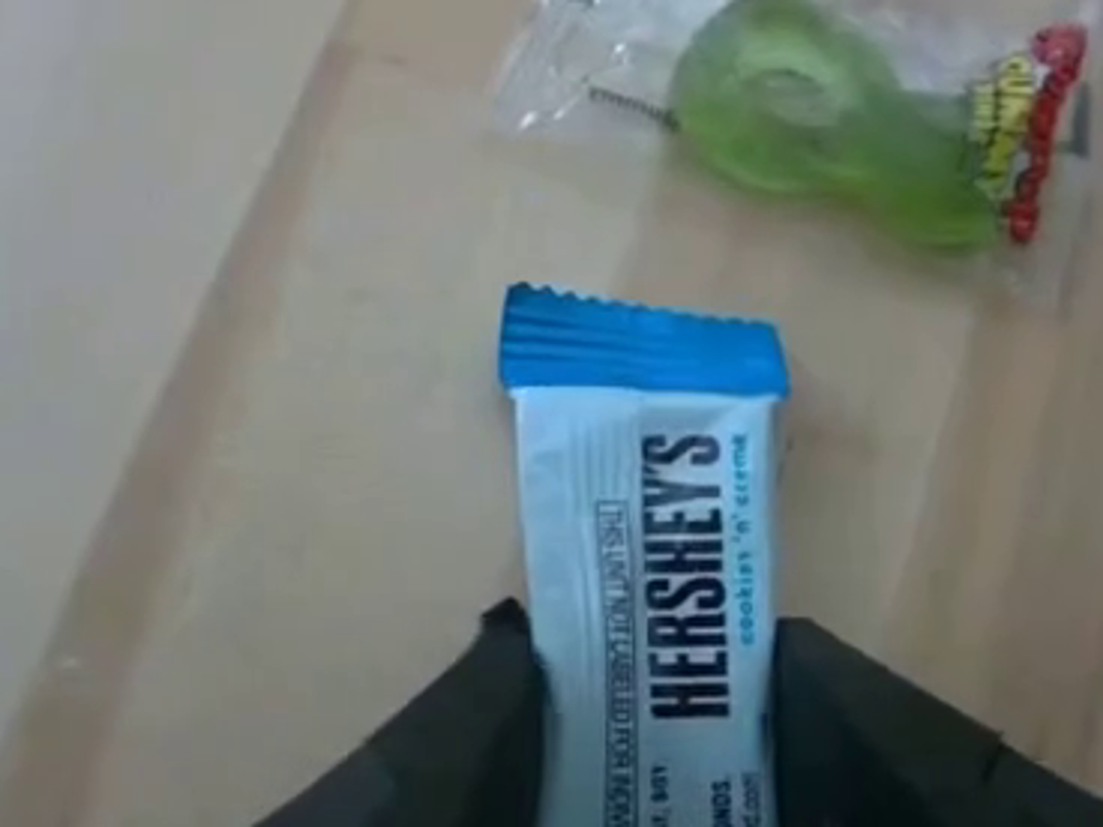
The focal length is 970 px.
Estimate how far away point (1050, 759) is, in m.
0.099
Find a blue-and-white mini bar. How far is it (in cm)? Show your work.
Location: (639, 516)
Edges: (539, 657), (770, 651)
Span in pixels = sqrt((770 - 539)^2 + (657 - 651)^2) = 231 px
True span ≈ 2.2 cm
Depth = focal length * true span / span in pixels = 970 * 2.2 / 231 = 9.2 cm
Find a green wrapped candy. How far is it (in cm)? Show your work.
Location: (852, 112)
Edges: (688, 48), (999, 204)
Span in pixels = sqrt((999 - 688)^2 + (204 - 48)^2) = 348 px
True span ≈ 4.0 cm
Depth = focal length * true span / span in pixels = 970 * 4.0 / 348 = 11.1 cm
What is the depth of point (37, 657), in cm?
10.0
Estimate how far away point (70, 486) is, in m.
0.103
